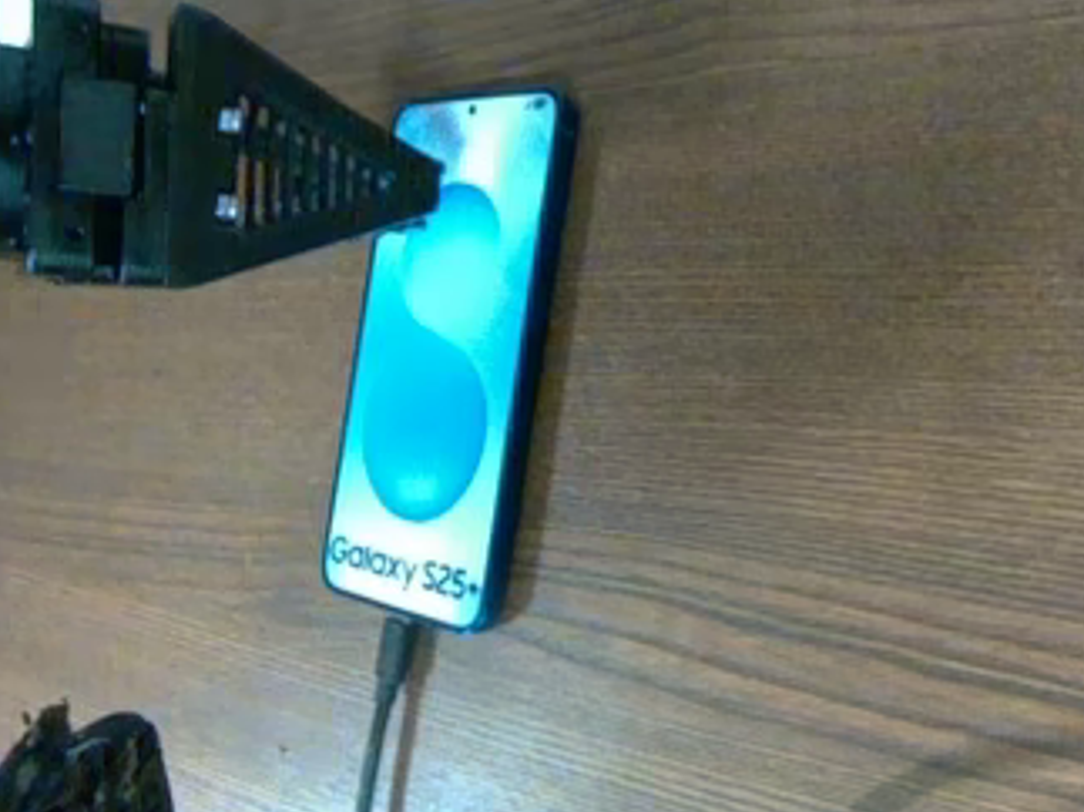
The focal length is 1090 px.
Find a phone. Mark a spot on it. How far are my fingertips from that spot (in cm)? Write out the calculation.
Where the fingertips would meet: at (696, 781), depth ≈ 9.5 cm
Phone: at (458, 283), depth ≈ 32.8 cm
Ahead = object depth − fingertip depth = 32.8 − 9.5 = 23.3 cm
Right of the fingertips ≈ -7.2 cm
Down from the fingertips ≈ -6.4 cm
Distance = √(ahead² + right² + down²) = √(23.3² + (-7.2)² + (-6.4)²) = 25.2 cm
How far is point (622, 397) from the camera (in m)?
0.30
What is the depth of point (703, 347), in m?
0.29
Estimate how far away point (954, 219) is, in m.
0.25
